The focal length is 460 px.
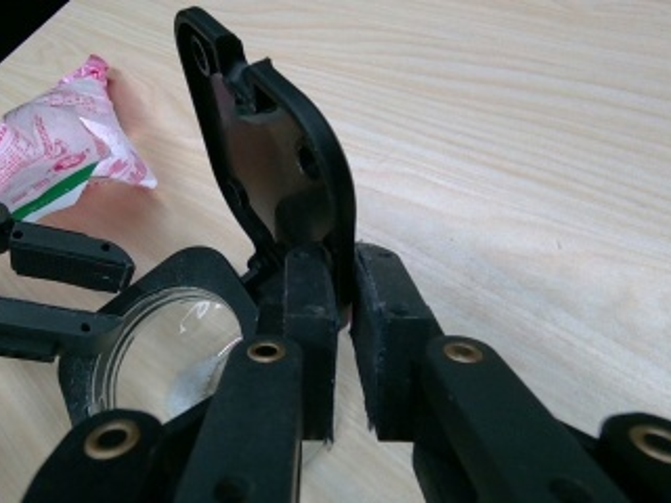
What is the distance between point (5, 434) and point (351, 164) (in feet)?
0.820

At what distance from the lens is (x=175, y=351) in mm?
240

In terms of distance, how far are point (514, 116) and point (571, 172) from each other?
48mm

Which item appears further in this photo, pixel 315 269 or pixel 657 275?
pixel 657 275

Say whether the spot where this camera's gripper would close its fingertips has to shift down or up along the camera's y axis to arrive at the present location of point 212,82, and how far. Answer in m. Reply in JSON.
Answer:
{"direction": "up", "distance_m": 0.043}

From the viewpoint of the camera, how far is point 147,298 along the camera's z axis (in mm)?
162

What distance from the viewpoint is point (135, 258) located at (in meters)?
0.277

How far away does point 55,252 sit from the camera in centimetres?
14.9

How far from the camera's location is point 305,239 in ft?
0.365

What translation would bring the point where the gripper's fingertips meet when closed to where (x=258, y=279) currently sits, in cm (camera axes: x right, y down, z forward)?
(-2.6, 0.3, 4.2)

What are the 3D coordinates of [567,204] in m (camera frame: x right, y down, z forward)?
(0.114, -0.023, 0.235)

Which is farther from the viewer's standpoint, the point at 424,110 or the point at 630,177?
the point at 424,110

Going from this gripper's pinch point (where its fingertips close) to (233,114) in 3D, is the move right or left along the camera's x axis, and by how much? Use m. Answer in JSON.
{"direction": "left", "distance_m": 0.022}

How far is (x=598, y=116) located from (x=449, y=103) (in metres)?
0.079

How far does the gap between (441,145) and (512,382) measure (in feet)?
0.727

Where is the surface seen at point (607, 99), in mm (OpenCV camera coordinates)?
(147, -83, 260)

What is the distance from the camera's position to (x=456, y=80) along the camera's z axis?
0.290 m

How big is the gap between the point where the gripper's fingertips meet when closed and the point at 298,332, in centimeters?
3.8

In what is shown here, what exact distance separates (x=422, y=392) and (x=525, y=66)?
0.268m

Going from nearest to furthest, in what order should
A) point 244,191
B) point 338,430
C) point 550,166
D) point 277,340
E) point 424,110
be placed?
point 277,340 → point 244,191 → point 338,430 → point 550,166 → point 424,110

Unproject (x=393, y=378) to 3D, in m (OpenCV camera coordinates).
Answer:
(0.009, 0.021, 0.077)

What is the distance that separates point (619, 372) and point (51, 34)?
1.782 ft

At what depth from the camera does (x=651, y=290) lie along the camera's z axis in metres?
0.208

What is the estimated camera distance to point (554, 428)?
2.19 inches

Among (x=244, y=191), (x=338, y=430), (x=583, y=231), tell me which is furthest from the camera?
(x=583, y=231)

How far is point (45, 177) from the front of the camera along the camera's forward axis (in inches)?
9.30

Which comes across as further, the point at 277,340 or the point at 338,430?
the point at 338,430
